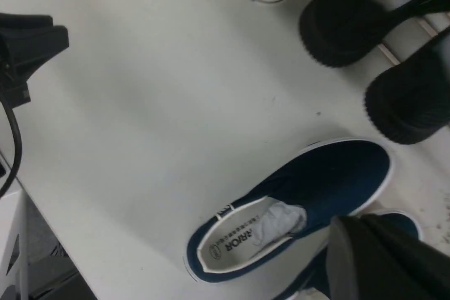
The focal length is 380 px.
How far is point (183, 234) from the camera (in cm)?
44.5
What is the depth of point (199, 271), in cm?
42.9
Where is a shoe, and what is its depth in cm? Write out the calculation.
Position in the image: (332, 180)
Opposite edges: (186, 259), (385, 150)
Apparent span = √((385 - 186)² + (259 - 150)²) = 227 px
Physical span ≈ 26.0 cm
Depth = focal length × physical span / apparent span = 380 × 26.0 / 227 = 43.5 cm
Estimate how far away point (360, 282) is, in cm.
8.3
